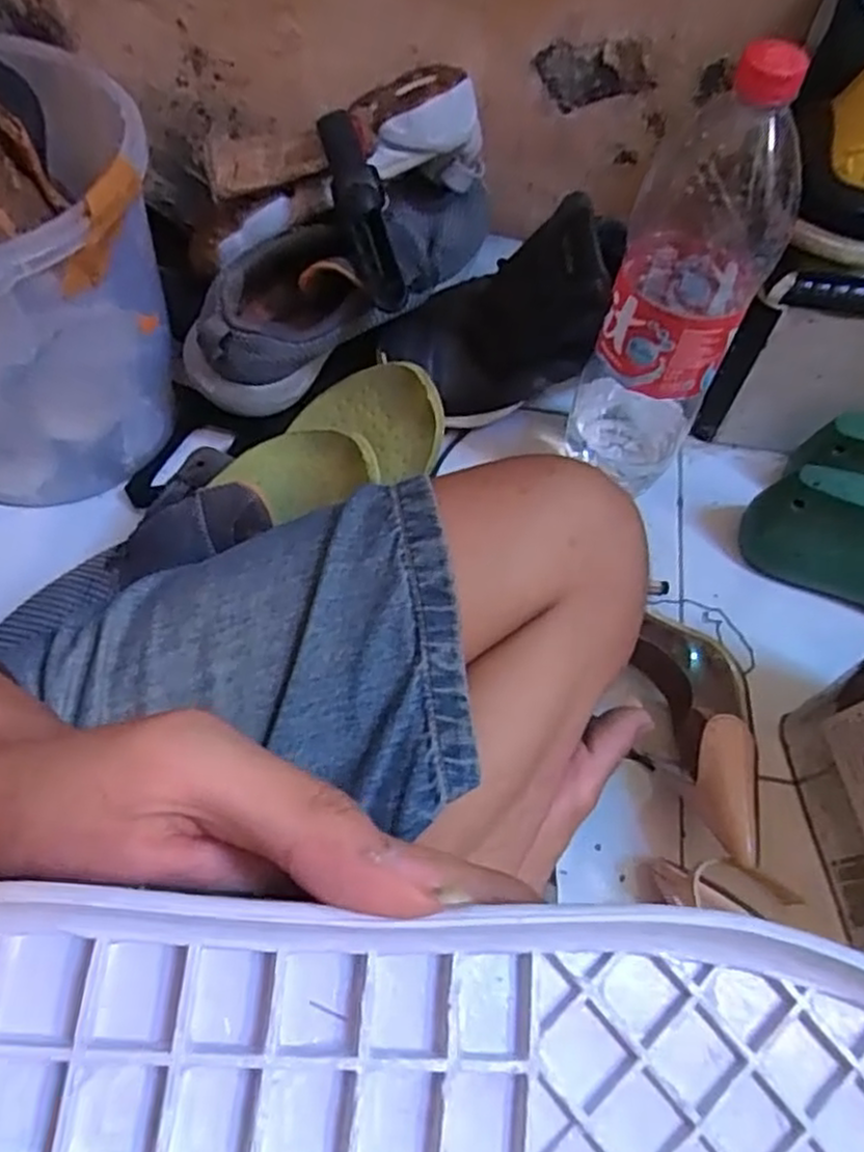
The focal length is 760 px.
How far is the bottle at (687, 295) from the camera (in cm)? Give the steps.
Edge pixels: (799, 46), (580, 459)
Real size ≈ 30.4 cm
Size in the image = sqrt((799 - 580)^2 + (459 - 46)^2) = 467 px
Distance = focal length * real size / size in the image = 760 * 30.4 / 467 = 49.5 cm
